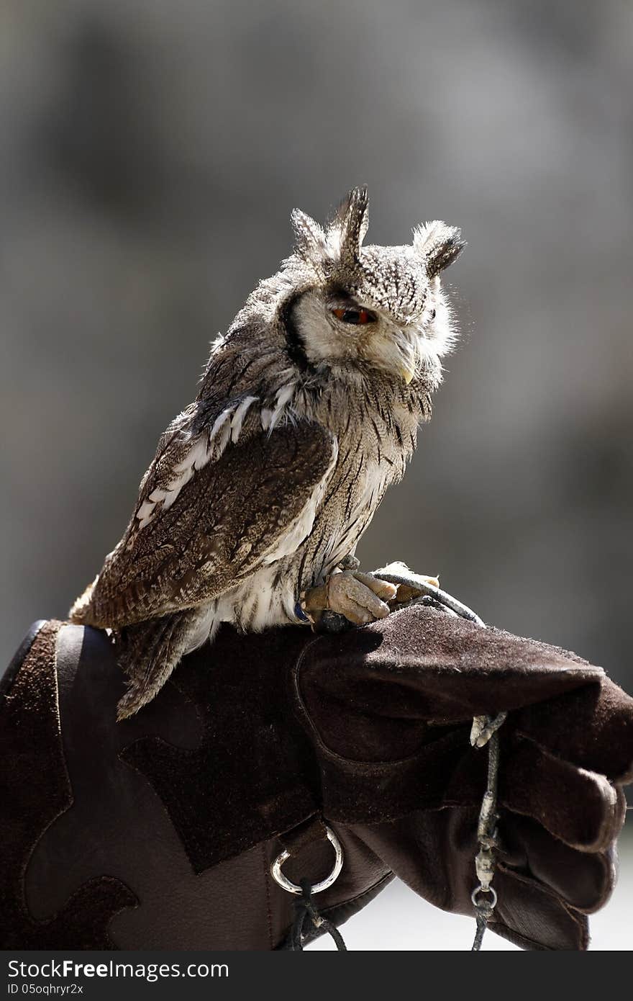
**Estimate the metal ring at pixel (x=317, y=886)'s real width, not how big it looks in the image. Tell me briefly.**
2.6 centimeters or so.

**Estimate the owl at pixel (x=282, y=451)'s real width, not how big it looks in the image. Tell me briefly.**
8.1 centimeters or so.

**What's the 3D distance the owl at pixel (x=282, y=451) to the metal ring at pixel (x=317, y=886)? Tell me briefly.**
That's roughly 16.2 centimeters.

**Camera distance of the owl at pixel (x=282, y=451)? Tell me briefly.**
It's about 48.8 centimeters away.

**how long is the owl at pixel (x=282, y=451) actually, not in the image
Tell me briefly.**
Roughly 22.8 centimeters.

